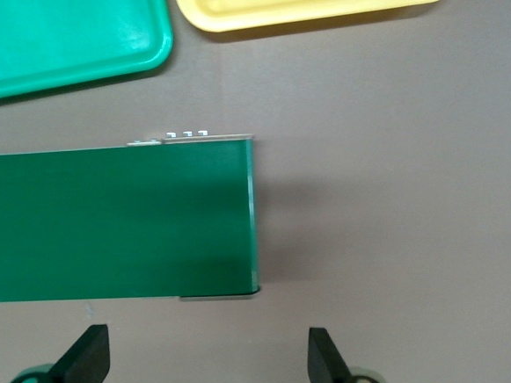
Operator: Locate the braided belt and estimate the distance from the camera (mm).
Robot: This photo doesn't show any braided belt.
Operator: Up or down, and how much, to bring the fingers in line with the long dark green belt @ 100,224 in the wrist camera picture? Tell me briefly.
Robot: A correction of 30 millimeters up.
